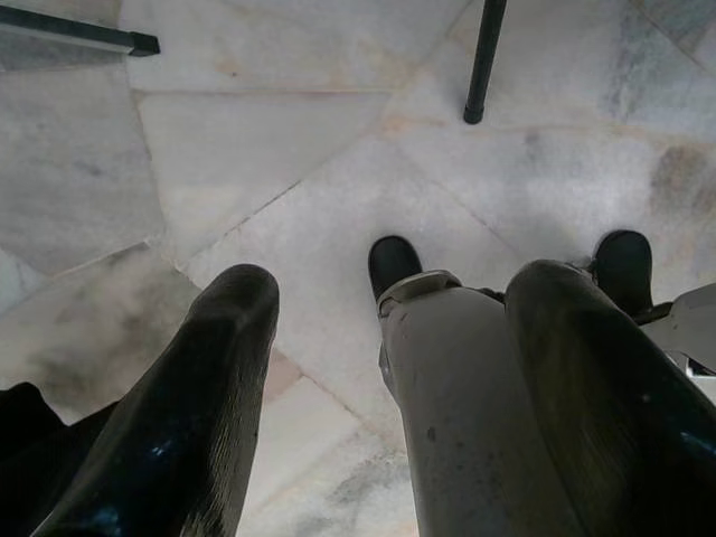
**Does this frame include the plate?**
No

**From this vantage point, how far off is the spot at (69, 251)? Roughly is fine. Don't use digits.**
Sixty-one centimetres

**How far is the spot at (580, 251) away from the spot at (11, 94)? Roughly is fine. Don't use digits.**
Seventy-seven centimetres

